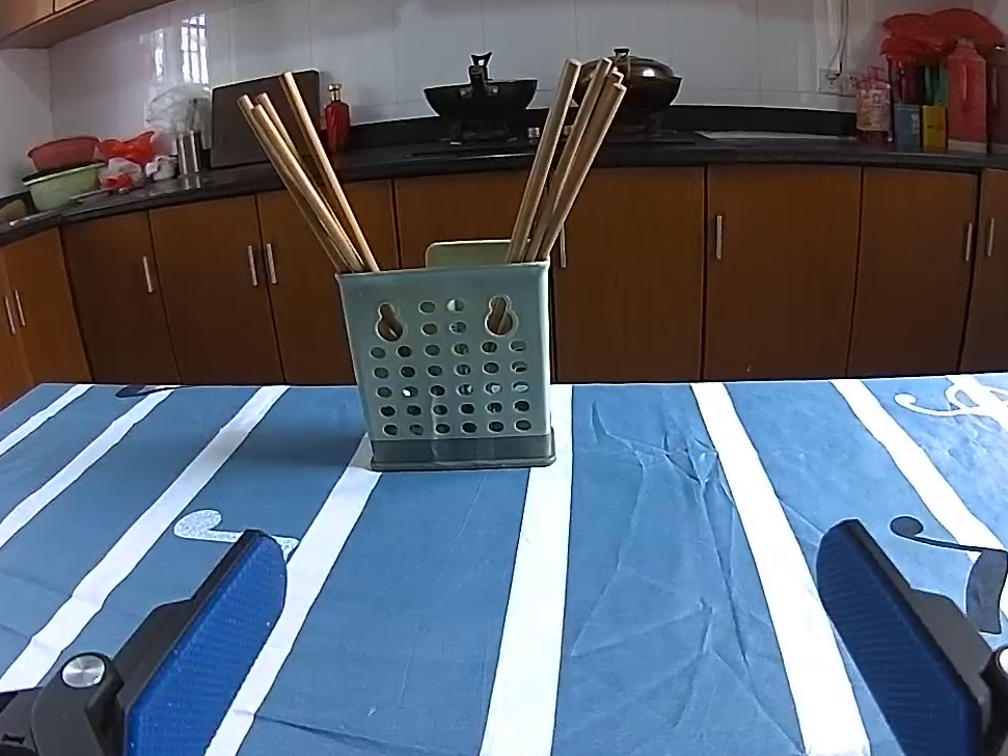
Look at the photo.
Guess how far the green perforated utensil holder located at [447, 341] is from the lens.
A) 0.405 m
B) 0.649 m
A

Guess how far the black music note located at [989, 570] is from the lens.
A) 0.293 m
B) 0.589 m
A

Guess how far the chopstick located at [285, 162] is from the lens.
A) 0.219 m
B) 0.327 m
B

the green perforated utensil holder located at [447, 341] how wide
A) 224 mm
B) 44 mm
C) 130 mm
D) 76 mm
C

